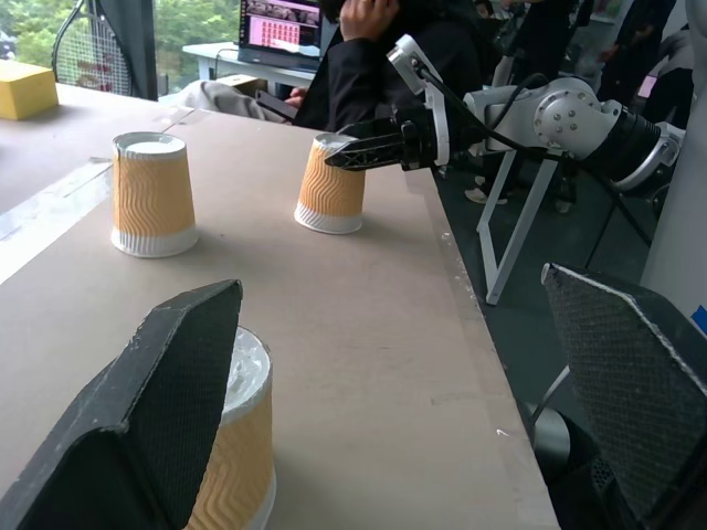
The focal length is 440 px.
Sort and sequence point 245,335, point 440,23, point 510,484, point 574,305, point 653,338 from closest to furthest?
point 653,338 → point 574,305 → point 245,335 → point 510,484 → point 440,23

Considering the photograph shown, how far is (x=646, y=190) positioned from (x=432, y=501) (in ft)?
1.11

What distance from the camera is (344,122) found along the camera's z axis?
85.2cm

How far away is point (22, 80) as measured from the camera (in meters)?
0.53

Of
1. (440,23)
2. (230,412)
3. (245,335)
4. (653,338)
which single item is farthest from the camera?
(440,23)

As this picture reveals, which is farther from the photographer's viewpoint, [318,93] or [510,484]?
[318,93]

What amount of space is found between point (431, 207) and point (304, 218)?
0.597 ft

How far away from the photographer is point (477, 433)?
267mm

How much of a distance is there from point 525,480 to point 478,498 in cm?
3.3

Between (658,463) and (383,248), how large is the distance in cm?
37.7

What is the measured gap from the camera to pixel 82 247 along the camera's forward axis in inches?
13.68

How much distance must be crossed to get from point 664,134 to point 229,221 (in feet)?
1.32

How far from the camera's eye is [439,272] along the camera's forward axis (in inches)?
16.51

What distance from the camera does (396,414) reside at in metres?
0.27

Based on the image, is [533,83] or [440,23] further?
[440,23]

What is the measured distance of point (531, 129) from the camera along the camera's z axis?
401 millimetres

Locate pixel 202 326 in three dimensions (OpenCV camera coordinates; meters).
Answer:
(-0.028, 0.011, 0.079)

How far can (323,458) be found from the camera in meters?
0.23

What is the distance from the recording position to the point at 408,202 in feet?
1.79

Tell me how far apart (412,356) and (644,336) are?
0.830 feet

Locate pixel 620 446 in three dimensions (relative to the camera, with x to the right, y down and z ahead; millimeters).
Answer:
(46, 31, 74)

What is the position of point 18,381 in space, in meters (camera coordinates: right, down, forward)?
(-0.185, 0.064, 0.237)

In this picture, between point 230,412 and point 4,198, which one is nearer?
point 230,412
